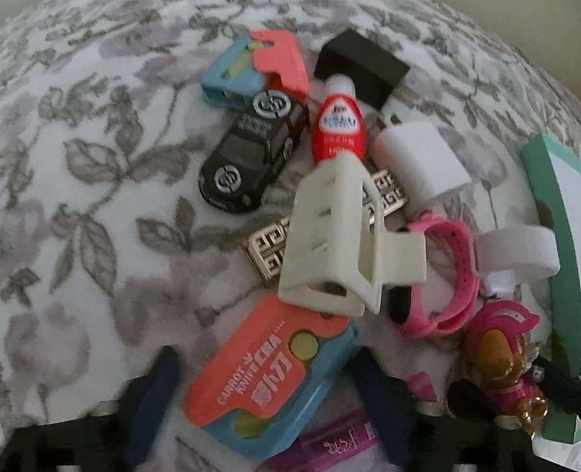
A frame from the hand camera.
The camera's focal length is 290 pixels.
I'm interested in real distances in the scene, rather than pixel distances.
* **Euclidean distance point <116, 133> to point <133, 216>:** 6.1 cm.
* **d(the orange knife toy at pixel <265, 372>, point <58, 137>):** 18.8 cm.
* **3D distance between point <93, 54> and point <319, 386>:** 27.9 cm.
* **the orange knife toy at pixel <265, 372> depth from viewpoint:** 9.3 cm.
* **point <133, 216> camera range:** 12.7 cm.
* **closest between point <160, 68> and point <319, 386>:** Point <319, 386>.
* **point <58, 137> camera range:** 14.0 cm.
